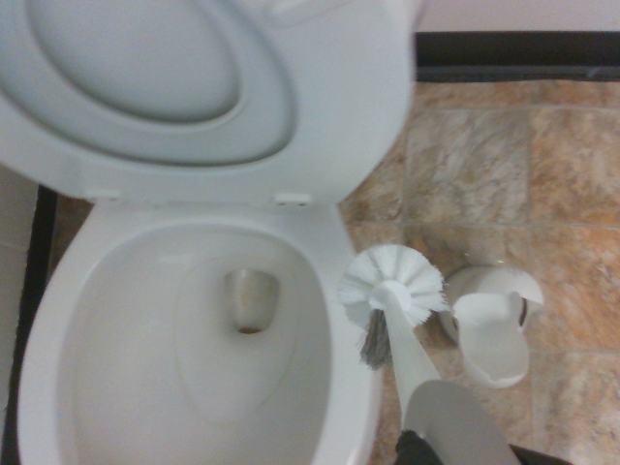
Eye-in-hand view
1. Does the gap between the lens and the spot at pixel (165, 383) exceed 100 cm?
No.
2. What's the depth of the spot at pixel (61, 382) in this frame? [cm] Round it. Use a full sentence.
The z-distance from the camera to the spot at pixel (61, 382) is 61 cm.
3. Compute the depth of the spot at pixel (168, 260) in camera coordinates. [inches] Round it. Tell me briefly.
The depth of the spot at pixel (168, 260) is 28 in.
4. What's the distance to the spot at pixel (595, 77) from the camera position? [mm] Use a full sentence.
Along the camera's viewing axis, the spot at pixel (595, 77) is 1001 mm out.
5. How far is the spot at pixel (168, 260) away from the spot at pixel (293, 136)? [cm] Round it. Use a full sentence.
The estimated distance from the spot at pixel (293, 136) to the spot at pixel (168, 260) is 32 cm.
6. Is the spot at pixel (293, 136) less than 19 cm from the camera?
No.
